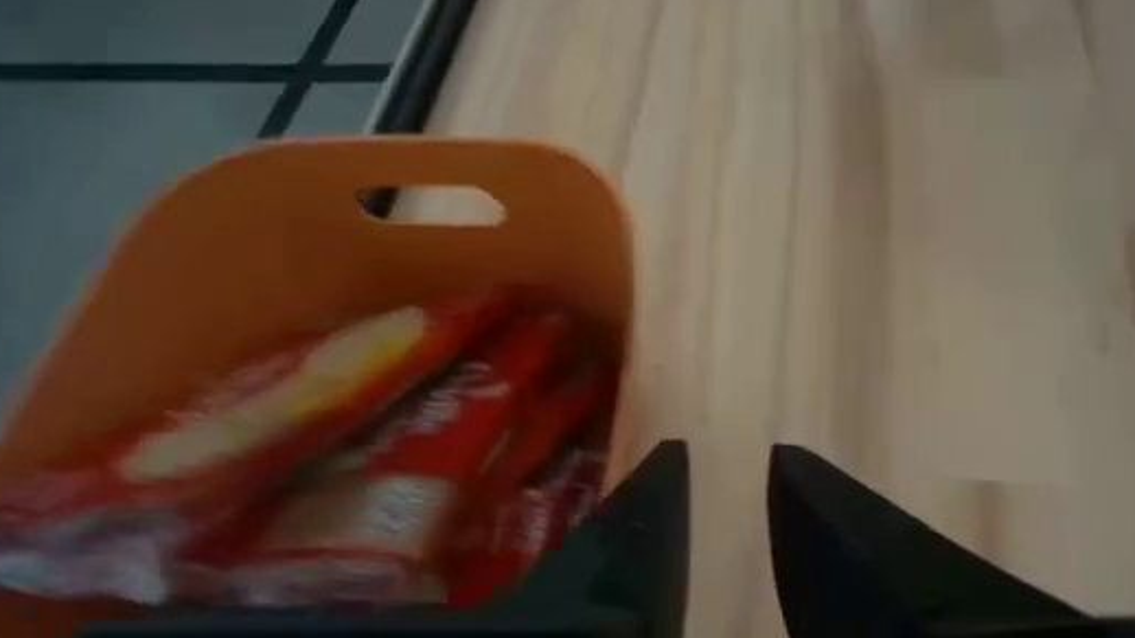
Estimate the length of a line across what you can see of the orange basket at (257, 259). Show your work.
True size ≈ 18.2 cm
Edge pixels: (65, 329), (624, 212)
Size in the image = √((624 - 65)² + (329 - 212)²) = 571 px
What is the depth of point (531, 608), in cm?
6.0
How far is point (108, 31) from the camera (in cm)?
208.9
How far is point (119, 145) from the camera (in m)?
1.82
